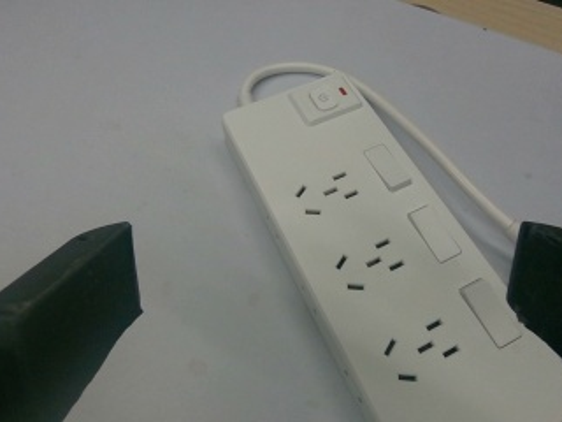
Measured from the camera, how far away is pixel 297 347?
7.50 inches

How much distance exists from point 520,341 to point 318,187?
0.12m

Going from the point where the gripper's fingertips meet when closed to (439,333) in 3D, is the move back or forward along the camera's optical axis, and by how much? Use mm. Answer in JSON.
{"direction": "forward", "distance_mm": 57}

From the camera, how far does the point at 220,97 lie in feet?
0.88

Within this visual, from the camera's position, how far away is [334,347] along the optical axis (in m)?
0.17

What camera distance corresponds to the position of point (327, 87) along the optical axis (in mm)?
235

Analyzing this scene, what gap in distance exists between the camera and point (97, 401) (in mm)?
180

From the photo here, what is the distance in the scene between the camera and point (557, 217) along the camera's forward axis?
0.22 meters

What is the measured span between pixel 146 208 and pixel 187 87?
98 mm

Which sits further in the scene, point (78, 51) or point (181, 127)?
point (78, 51)

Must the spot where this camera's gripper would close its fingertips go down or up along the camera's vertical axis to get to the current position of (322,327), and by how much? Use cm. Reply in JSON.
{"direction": "down", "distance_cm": 4.7}

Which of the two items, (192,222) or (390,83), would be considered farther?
(390,83)

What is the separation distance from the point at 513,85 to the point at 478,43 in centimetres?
4.6

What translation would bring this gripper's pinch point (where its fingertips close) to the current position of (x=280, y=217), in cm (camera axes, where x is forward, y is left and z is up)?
(8.5, 1.1, 0.5)

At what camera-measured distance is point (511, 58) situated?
0.914 feet

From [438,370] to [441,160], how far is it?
0.11 m

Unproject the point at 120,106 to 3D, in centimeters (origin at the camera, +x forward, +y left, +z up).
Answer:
(26.4, 11.1, 7.2)

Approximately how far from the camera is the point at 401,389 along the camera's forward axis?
159mm

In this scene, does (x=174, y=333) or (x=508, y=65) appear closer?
(x=174, y=333)

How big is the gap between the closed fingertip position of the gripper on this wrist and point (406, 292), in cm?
8.7

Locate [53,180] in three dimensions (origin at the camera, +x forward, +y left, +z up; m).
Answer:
(0.237, 0.141, 0.019)

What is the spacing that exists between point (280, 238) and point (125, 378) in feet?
0.33

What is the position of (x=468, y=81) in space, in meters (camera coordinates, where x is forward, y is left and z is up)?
(0.269, -0.133, 0.092)

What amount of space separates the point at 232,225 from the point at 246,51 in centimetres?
14.4

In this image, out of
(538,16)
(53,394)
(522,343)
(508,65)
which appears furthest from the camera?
(538,16)

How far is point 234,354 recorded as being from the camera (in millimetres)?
189

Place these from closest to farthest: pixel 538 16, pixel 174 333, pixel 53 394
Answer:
1. pixel 53 394
2. pixel 174 333
3. pixel 538 16
